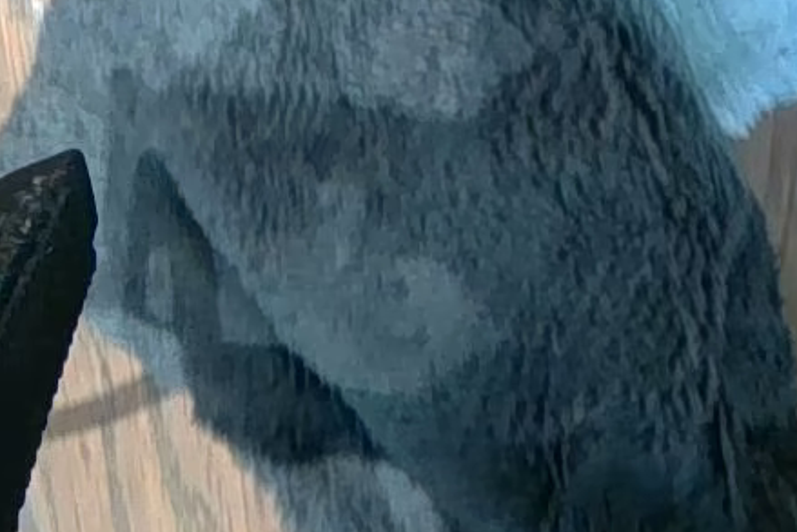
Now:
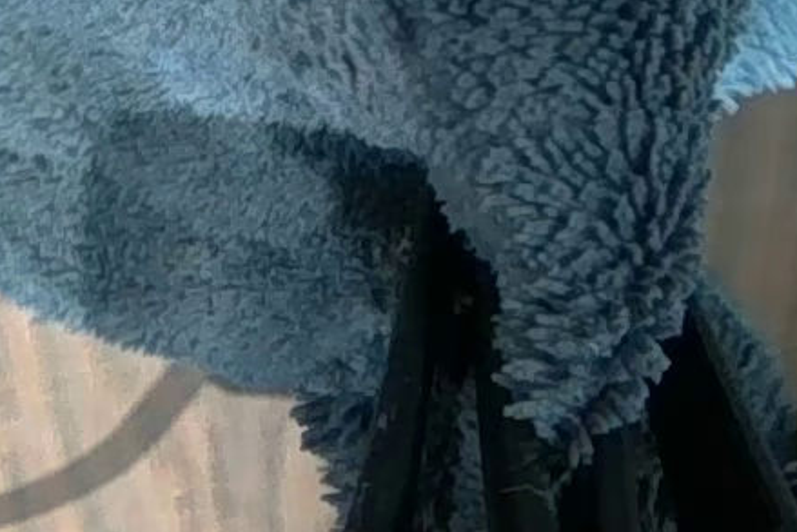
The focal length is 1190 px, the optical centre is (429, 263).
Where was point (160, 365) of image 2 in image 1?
hidden
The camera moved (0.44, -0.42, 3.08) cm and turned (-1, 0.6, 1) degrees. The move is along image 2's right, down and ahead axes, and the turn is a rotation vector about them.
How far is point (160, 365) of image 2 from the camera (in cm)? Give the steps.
In image 1: hidden, so can't triangulate
Estimated depth ~ 16.8 cm
